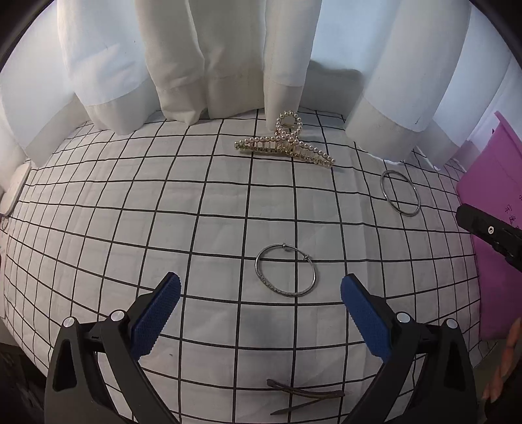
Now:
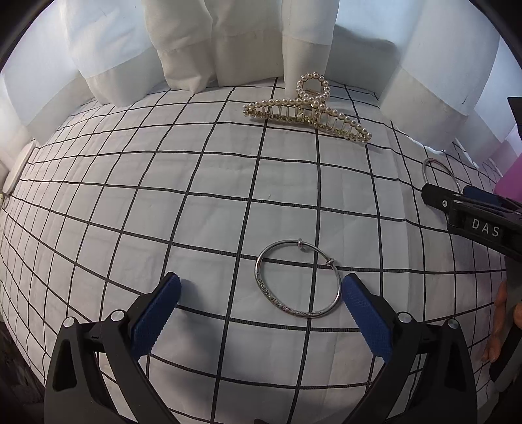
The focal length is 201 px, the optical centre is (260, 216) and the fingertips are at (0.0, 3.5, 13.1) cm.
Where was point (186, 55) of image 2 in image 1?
[183, 93]
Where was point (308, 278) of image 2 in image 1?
[292, 269]
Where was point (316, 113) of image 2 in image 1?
[291, 145]
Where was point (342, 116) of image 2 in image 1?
[311, 148]
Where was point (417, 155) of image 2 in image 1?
[376, 169]
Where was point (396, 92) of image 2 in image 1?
[358, 119]
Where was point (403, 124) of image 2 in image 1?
[364, 144]
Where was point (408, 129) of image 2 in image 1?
[369, 147]
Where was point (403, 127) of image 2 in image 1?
[364, 146]
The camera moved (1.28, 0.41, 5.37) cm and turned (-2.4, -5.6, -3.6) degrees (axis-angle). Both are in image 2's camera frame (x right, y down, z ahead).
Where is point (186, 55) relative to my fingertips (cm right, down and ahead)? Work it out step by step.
In image 1: (183, 93)
Lens distortion: too large to triangulate
Depth by eye ≈ 15.4 cm
Right of the camera ≈ -8.1 cm
Down from the camera ≈ -17.6 cm
Offset = (right, down, depth) − fingertips = (-8.1, -17.6, 15.4) − (0.0, 3.5, 13.1) = (-8.1, -21.1, 2.3) cm
Is that point where the fingertips would close? no
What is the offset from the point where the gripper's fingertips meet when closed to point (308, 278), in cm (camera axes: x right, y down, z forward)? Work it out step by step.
In image 1: (292, 269)
Lens distortion: too large to triangulate
Depth by eye ≈ 11.4 cm
Right of the camera ≈ 2.9 cm
Down from the camera ≈ 3.7 cm
Offset = (right, down, depth) − fingertips = (2.9, 3.7, 11.4) − (0.0, 3.5, 13.1) = (2.9, 0.2, -1.7) cm
Is that point where the fingertips would close? maybe
